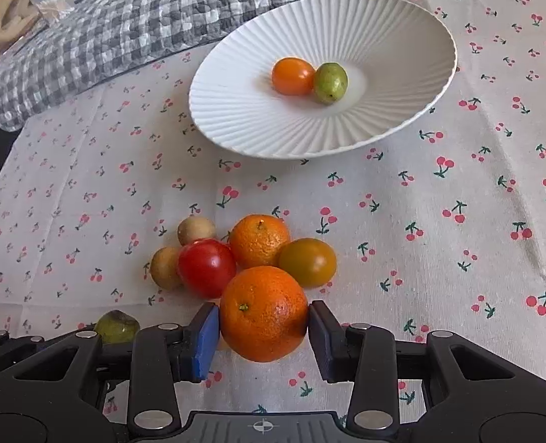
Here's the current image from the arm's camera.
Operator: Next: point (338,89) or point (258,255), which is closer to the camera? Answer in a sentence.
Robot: Point (258,255) is closest.
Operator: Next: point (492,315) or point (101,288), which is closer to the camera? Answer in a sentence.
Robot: Point (492,315) is closest.
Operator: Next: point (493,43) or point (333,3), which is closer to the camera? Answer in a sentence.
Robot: Point (493,43) is closest.
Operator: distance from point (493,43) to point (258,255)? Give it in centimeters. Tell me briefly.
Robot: Straight line: 28.7 cm.
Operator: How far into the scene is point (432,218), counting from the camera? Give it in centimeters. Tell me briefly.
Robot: Somewhere near 21.7 cm.
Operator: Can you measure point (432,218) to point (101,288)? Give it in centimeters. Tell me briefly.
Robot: Roughly 24.8 cm.
